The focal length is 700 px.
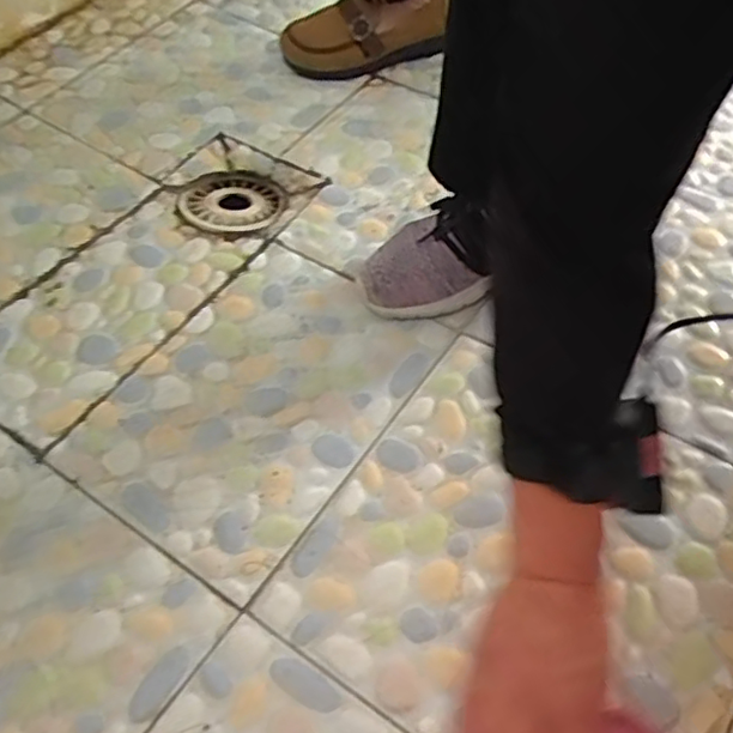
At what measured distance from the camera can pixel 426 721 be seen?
448mm

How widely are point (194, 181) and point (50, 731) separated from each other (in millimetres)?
564

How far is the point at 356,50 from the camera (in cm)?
86.6

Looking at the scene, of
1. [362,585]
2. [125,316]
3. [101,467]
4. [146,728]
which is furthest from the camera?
[125,316]

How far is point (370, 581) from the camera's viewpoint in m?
0.51

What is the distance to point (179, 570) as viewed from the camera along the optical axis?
20.16 inches

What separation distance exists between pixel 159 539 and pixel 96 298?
0.27m

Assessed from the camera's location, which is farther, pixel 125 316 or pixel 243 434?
pixel 125 316

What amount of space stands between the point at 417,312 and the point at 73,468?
0.32 meters

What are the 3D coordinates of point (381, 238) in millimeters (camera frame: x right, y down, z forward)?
(15, -129, 714)

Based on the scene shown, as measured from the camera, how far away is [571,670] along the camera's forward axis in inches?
15.17

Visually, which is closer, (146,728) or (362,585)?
(146,728)

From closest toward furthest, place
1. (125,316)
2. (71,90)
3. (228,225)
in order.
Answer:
(125,316) < (228,225) < (71,90)

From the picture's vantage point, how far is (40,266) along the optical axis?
707mm

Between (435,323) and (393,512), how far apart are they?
0.624 ft

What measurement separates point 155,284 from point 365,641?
39.8cm

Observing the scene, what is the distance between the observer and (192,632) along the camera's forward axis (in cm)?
48.5

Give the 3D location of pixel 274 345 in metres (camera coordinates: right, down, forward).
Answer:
(-0.083, -0.019, 0.634)

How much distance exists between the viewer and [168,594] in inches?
19.80

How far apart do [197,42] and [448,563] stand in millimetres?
785

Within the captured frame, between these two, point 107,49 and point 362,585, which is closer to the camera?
point 362,585

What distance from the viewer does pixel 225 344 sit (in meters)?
0.64

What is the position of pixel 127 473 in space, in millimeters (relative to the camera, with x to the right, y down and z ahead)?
(-191, 86, 562)
